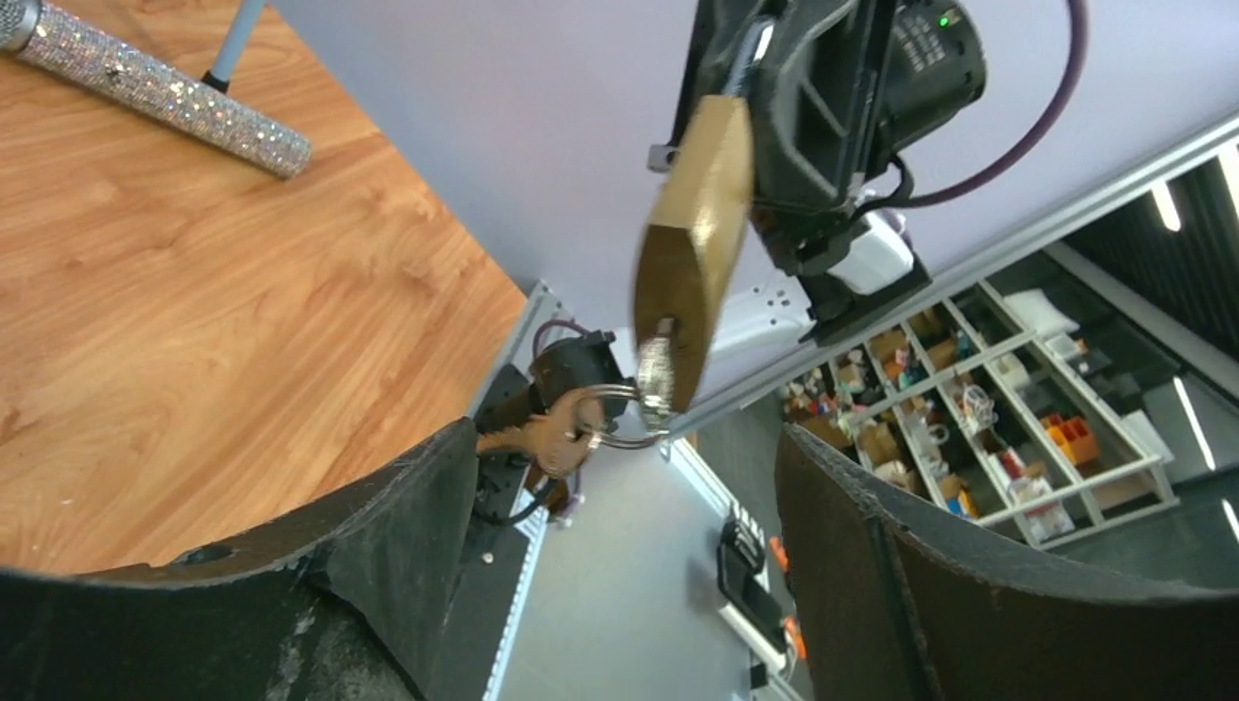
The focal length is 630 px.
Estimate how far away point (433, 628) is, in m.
0.11
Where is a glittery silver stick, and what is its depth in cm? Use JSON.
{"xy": [161, 91], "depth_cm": 44.3}
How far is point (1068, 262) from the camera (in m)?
4.96
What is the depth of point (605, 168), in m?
0.79
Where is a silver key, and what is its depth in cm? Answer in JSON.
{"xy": [653, 368], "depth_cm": 13.7}
